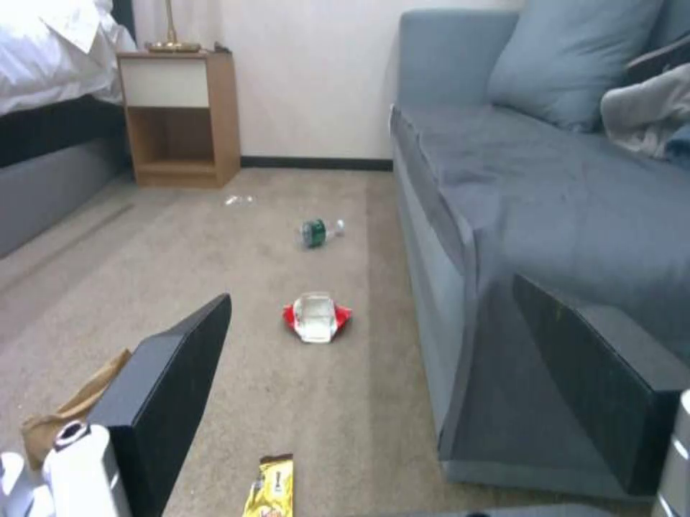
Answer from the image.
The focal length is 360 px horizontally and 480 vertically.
How much deeper does the surface at (x=313, y=179) sit in the image than the surface at (x=97, y=227)? Answer: About 0.502 m.
